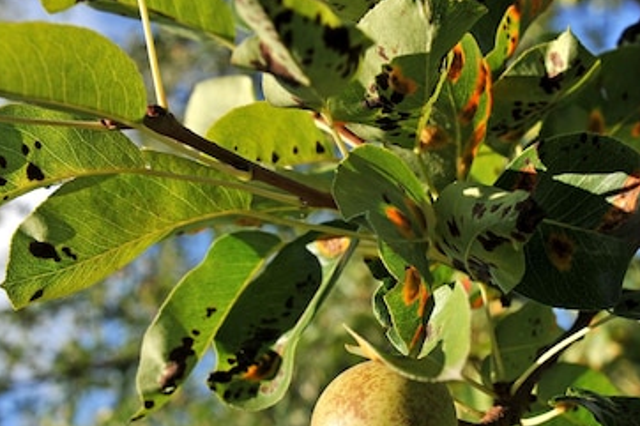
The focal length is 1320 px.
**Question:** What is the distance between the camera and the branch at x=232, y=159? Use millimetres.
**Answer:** Maybe 327 millimetres.

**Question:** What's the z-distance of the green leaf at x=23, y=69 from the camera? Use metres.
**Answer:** Around 0.283 metres.

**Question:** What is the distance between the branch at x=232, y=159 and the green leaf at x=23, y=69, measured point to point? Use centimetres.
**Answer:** I'd say 6.3 centimetres.

